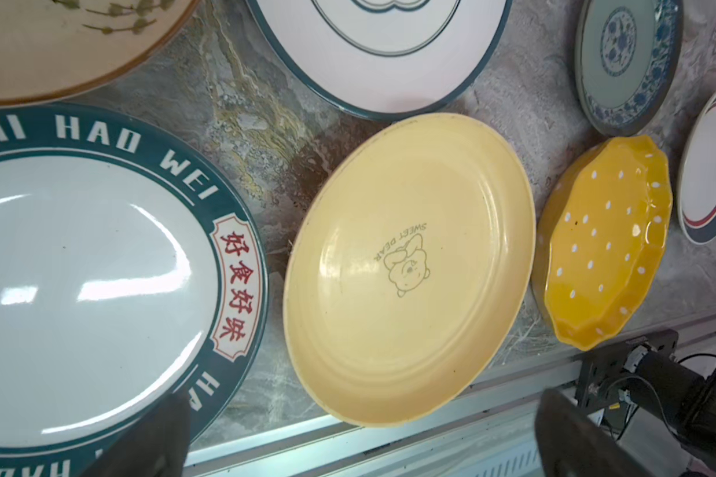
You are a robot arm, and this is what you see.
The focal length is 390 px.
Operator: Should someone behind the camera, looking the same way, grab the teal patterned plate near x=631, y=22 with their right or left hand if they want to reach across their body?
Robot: left
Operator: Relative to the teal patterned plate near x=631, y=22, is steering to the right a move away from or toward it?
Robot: toward
